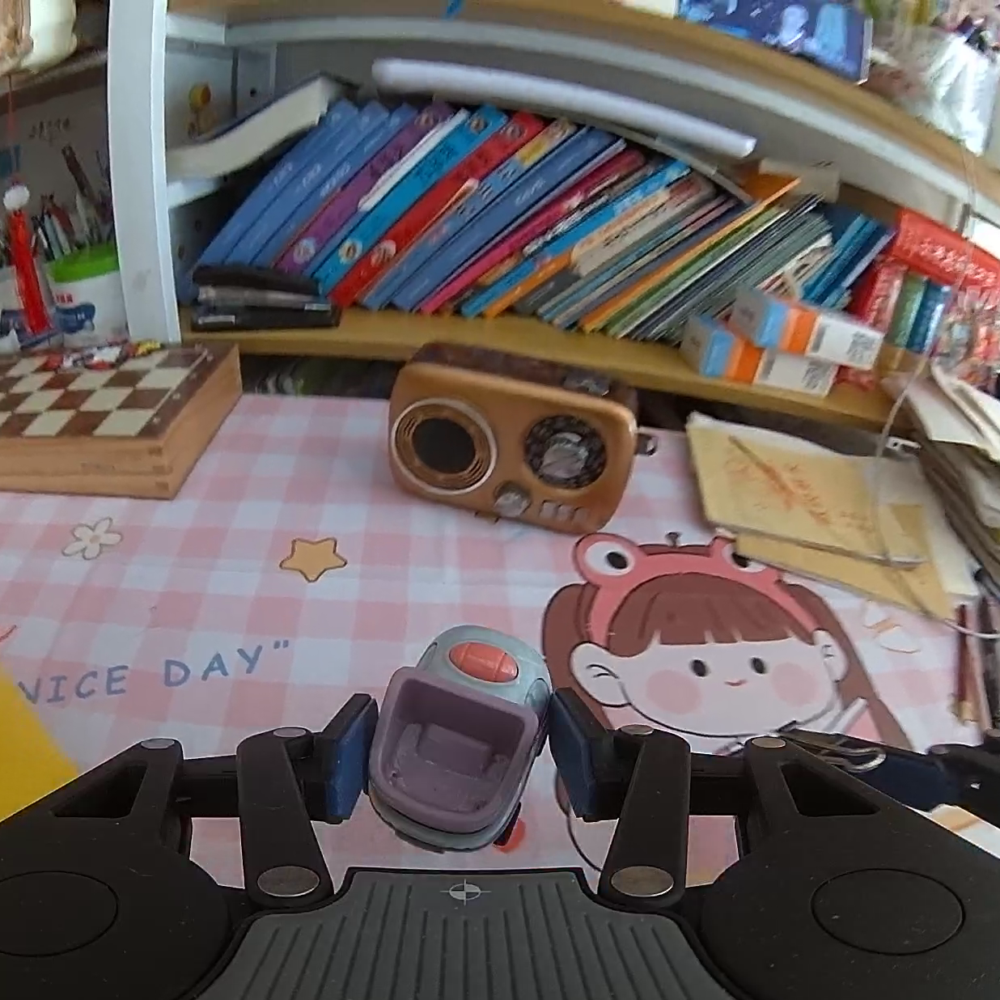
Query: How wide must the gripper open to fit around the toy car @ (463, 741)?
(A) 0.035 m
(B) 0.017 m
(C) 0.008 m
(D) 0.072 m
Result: (A) 0.035 m
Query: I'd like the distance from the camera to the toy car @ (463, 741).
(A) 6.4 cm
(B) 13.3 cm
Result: (B) 13.3 cm
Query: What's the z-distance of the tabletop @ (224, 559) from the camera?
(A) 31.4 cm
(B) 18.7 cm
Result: (A) 31.4 cm
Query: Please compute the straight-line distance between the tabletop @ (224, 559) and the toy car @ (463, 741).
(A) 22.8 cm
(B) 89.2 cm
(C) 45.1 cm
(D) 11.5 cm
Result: (A) 22.8 cm
